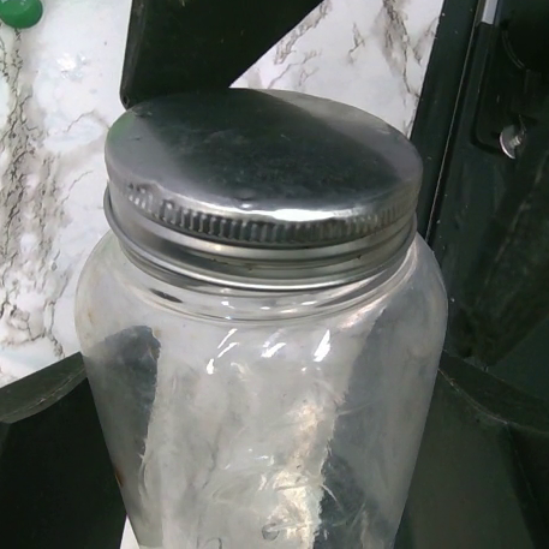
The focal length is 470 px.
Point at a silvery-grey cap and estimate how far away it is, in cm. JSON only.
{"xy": [242, 188], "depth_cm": 6.2}
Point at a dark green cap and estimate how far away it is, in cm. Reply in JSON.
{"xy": [17, 5], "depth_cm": 31.8}
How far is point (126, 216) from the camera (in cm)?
6.6
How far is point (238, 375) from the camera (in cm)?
6.5
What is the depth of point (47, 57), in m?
0.33
